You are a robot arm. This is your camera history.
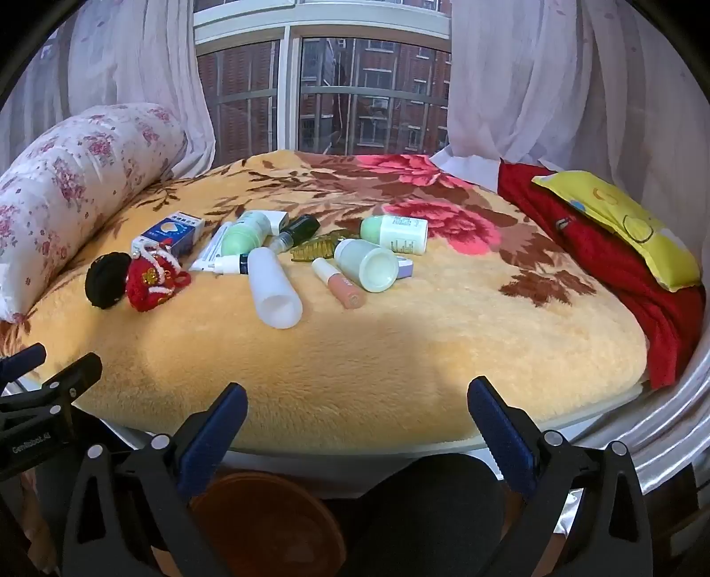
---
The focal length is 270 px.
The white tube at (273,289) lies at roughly 6.6in from the camera.
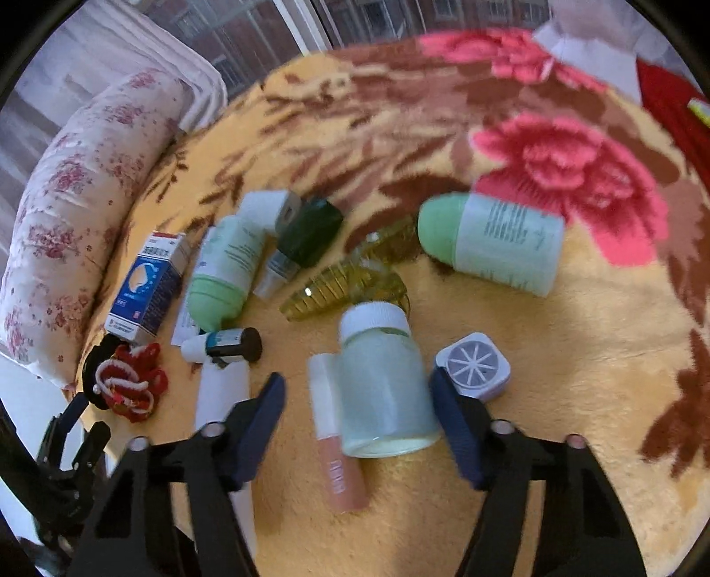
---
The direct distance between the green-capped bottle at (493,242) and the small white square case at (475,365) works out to 2.4in.
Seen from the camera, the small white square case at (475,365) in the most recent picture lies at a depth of 4.4in.
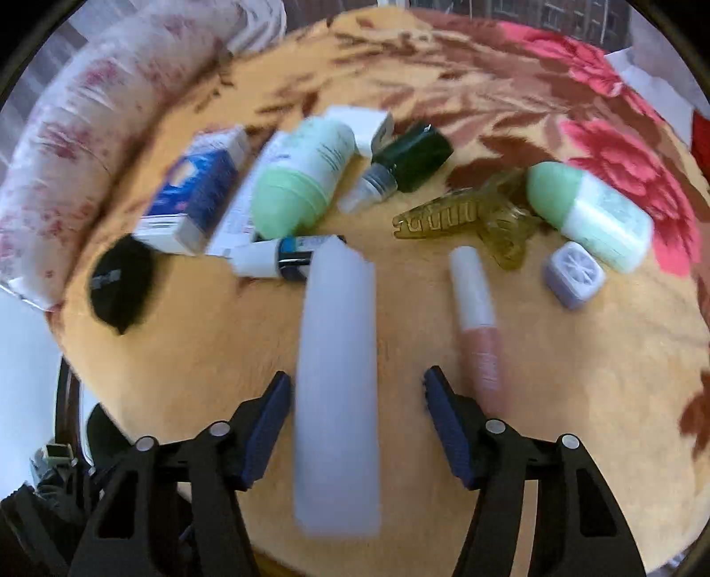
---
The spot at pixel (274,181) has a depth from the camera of 5.4in.
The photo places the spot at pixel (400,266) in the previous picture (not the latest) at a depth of 6.9in.
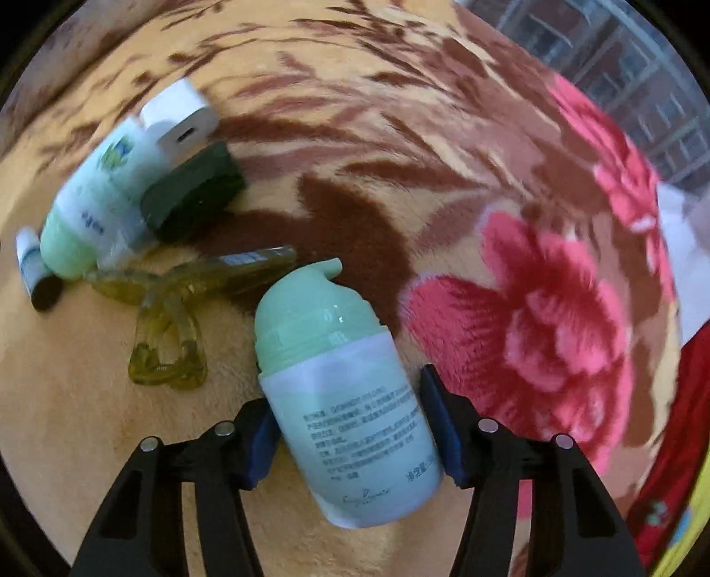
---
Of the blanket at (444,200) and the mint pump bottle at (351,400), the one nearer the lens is the mint pump bottle.
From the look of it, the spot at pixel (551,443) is 2.4in from the camera.
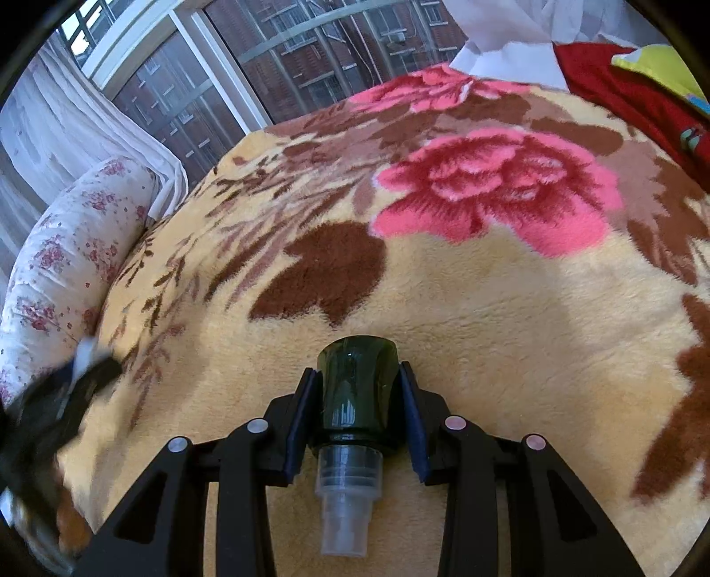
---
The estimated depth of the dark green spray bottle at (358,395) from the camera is 3.7in.
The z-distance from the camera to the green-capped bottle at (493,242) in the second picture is 4.8in.
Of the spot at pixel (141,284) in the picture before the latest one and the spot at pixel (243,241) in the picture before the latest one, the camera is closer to the spot at pixel (141,284) in the picture before the latest one.
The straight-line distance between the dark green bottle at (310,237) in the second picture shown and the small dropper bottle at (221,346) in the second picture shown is 3.8in.
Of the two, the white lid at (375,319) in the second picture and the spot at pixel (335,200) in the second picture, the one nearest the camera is the white lid at (375,319) in the second picture.
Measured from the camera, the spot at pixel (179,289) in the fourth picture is 3.3in away.
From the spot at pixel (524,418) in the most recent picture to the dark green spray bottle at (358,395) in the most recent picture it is 2.4in.
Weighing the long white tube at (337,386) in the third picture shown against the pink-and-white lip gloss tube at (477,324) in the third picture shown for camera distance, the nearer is the long white tube.
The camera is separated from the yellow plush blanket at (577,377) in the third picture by 3.9in.
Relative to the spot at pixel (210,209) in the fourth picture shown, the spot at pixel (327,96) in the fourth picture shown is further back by 1.0in.
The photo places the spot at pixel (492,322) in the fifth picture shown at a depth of 4.4in.
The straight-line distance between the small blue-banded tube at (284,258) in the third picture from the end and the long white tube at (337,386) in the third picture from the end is 3.0in.
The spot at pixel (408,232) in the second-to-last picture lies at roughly 4.7in from the camera.
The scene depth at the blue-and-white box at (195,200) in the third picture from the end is 6.0in.
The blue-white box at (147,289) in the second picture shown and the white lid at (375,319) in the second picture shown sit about 8.5in from each other.
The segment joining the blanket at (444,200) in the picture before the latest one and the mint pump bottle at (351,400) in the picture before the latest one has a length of 4.1in.
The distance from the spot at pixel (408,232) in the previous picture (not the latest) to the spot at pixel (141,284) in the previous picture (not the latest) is 4.5in.
